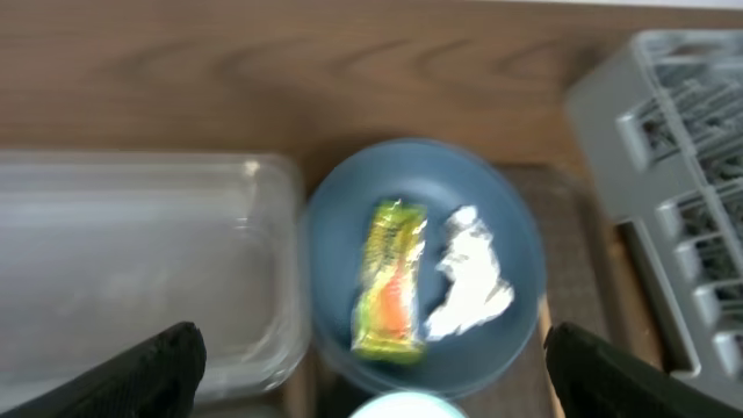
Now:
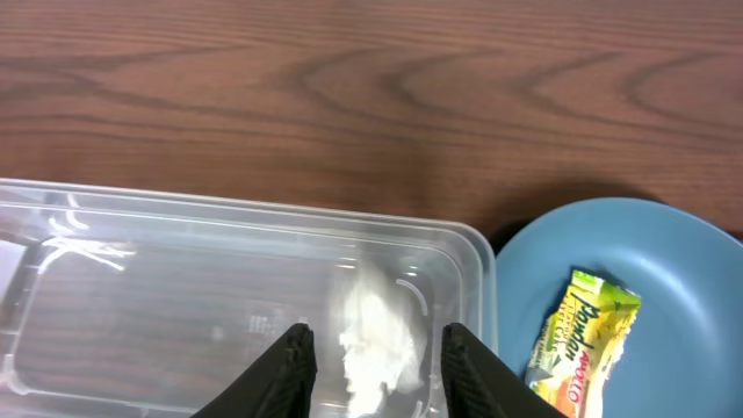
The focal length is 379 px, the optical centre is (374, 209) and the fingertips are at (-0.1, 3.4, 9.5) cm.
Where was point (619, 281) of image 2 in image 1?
[411, 199]
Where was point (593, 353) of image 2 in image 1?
[403, 256]
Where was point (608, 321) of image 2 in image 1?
[408, 230]
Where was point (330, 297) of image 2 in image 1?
[180, 250]
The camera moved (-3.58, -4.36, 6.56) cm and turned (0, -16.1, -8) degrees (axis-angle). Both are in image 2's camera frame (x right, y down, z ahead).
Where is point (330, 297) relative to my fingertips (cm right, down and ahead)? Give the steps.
In image 1: (180, 250)
Lens distortion: small
Corrected for the turn = (180, 250) rotated by (0, 16.1, 8) degrees = (297, 228)
Parallax in y = 228 − 297 = -69 px
Pixels from centre = 228 − 209 = 19 px
Depth = (focal length × move down − pixels from centre × move ahead) ÷ parallax = (379 × (-4.36) − 19 × 6.56) ÷ (-69) = (-1652.44 − 124.64) ÷ (-69) = -1777.08 ÷ (-69) = 25.8 cm
Right of the camera = (x − centre x) × depth ÷ focal length = (330 − 374) × 25.8 ÷ 379 = -3.0 cm
Down from the camera = (y − centre y) × depth ÷ focal length = (297 − 209) × 25.8 ÷ 379 = 6.0 cm
Offset = (right, down, depth) − fingertips = (-3.0, 6.0, 25.8) − (-0.1, 3.4, 9.5) = (-2.9, 2.6, 16.3) cm
Between the fingers? no
